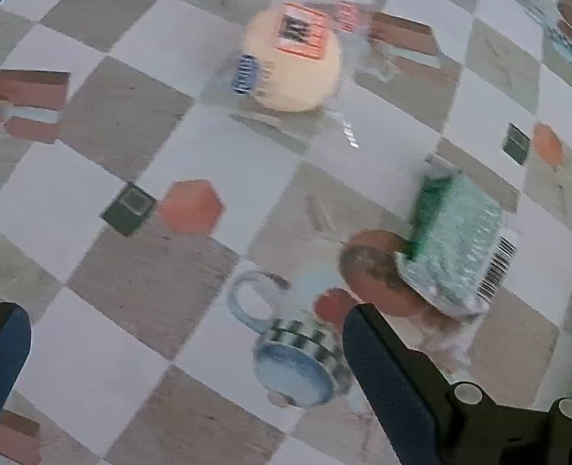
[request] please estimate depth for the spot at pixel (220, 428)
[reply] The spot at pixel (220, 428) sits about 18.1 cm away.
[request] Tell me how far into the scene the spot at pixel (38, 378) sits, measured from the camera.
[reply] Roughly 17.1 cm.
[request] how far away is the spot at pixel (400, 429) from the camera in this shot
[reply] 8.5 cm from the camera.
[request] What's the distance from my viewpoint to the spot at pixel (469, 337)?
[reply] Looks like 20.9 cm.
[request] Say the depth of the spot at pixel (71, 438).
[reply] 16.7 cm, roughly.
